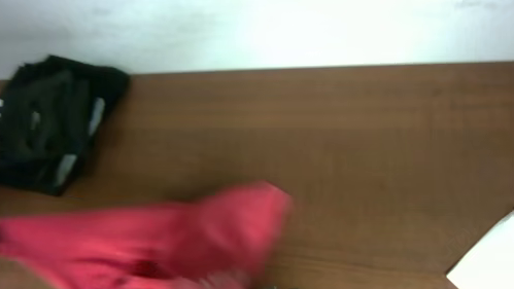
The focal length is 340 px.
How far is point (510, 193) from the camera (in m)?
0.54
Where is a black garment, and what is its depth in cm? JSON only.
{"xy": [62, 94], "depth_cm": 67.7}
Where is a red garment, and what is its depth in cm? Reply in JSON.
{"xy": [149, 263], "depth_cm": 53.0}
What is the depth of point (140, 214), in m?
0.54
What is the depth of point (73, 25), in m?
0.67
